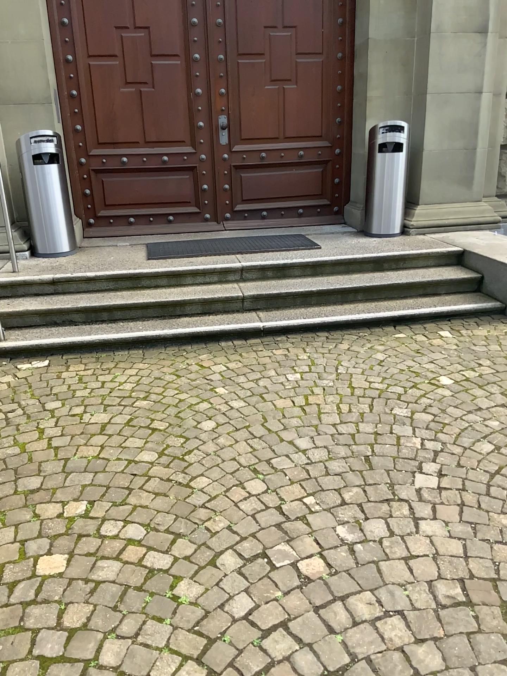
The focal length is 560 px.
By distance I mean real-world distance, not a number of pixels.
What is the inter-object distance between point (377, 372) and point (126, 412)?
1.48 m

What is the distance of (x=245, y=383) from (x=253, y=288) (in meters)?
1.25

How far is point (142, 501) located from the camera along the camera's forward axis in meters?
2.28

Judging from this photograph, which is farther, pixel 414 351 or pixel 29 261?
pixel 29 261

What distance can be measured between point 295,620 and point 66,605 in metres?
0.73

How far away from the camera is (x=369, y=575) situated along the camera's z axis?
1884 millimetres

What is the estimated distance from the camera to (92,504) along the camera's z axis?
89.3 inches

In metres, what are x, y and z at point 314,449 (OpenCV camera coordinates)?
(0.29, 0.55, 2.62)

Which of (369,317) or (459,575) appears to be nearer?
(459,575)

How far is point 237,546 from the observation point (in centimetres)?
203

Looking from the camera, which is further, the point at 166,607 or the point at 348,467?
the point at 348,467

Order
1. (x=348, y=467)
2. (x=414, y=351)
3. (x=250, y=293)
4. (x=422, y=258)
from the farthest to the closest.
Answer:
(x=422, y=258), (x=250, y=293), (x=414, y=351), (x=348, y=467)

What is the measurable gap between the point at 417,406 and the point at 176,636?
1.76 metres

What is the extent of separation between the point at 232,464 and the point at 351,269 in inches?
101

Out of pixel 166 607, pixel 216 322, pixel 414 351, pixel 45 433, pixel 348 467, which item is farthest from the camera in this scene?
pixel 216 322

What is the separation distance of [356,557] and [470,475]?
0.71 metres

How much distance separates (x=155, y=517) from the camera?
2189mm

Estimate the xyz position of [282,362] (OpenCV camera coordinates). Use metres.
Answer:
(0.19, 0.20, 3.59)

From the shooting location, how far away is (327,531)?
82.8 inches

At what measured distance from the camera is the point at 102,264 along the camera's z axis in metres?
4.52

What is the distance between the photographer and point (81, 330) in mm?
3951

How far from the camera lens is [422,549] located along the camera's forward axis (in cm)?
198

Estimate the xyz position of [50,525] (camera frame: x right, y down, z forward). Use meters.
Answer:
(-0.77, 0.75, 2.16)
